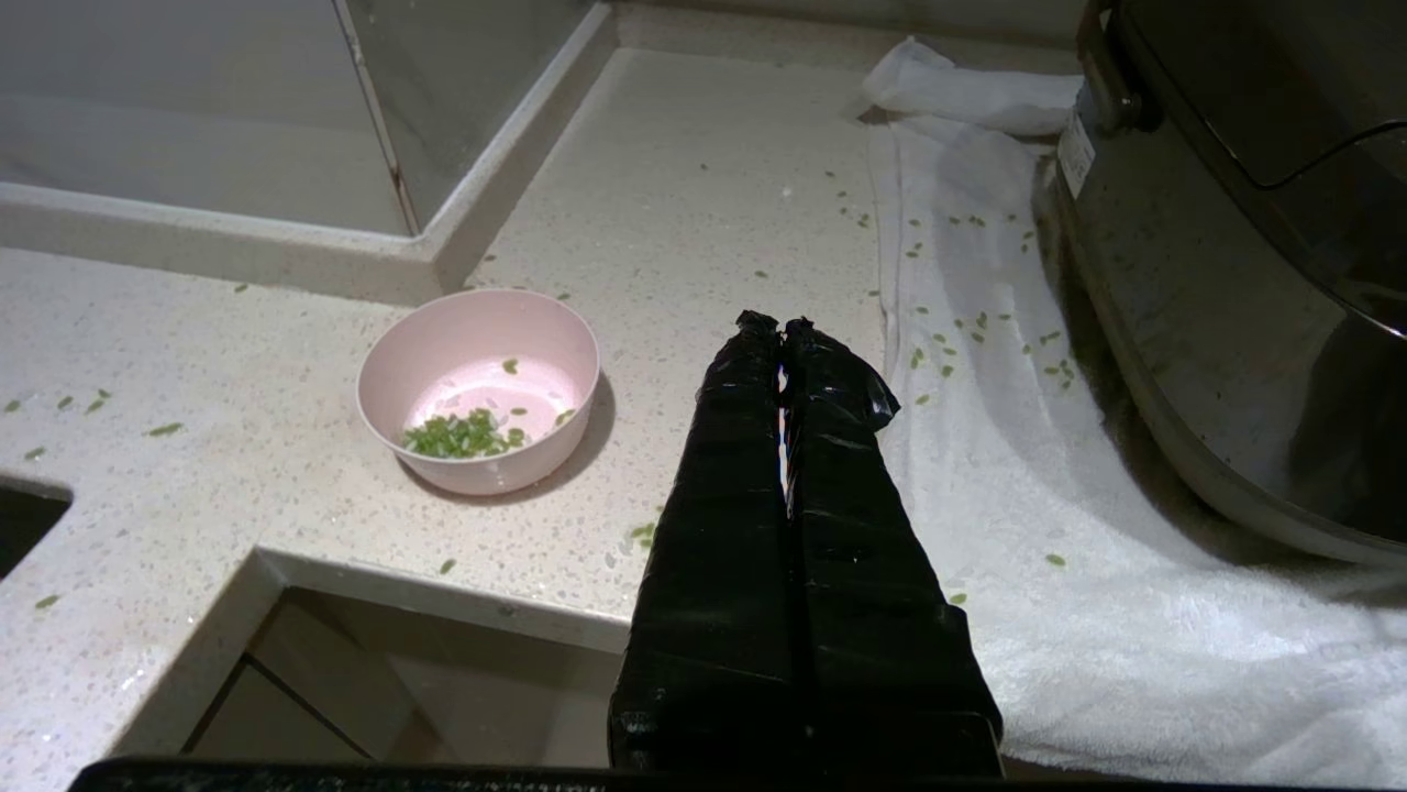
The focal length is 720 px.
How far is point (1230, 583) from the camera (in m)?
0.331
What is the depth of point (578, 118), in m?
0.613
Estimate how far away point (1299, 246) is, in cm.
25.5
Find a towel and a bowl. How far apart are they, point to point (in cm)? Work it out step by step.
Towel: pixel (1194, 650), depth ≈ 31.1 cm
Bowl: pixel (490, 350), depth ≈ 41.2 cm
Offset in the image plane ≈ 36.4 cm
Depth offset = 41.2 − 31.1 = 10.1 cm
Total distance = √(offset in the image plane² + depth offset²) = √(36.4² + 10.1²) = 37.8 cm
